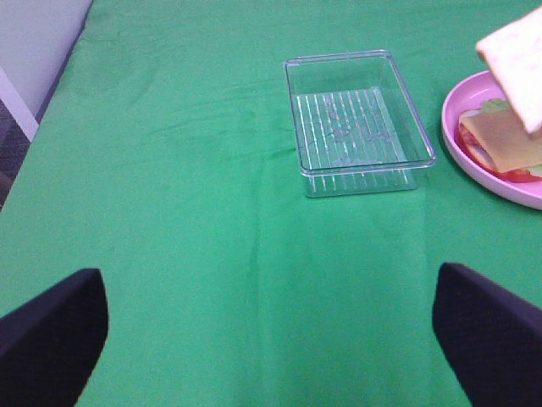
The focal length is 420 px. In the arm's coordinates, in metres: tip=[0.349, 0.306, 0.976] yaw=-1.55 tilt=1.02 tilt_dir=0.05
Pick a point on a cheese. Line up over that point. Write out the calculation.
Cheese: at (514, 148)
Going straight down, the gripper lands: below the picture
Error right in the picture ≈ 0.248 m
Error up in the picture ≈ 0.247 m
Picture right, in the arm's axes = (cos(yaw), sin(yaw)) = (cos(-1.55), sin(-1.55)) = (0.021, -1.000)
Picture up, in the arm's axes = (-sin(yaw), cos(yaw)) = (1.000, 0.021)
Move = error right × picture right + error up × picture up = 0.248 × (0.021, -1.000) + 0.247 × (1.000, 0.021) = (0.252, -0.243) m
New position = tip + move = (0.349, 0.306) + (0.252, -0.243) = (0.601, 0.063) m
Distance to move = √(0.252² + (-0.243)²) = 0.350 m
Lined up to begin with (within 0.02 m)? 0.350 ≥ 0.02, so no
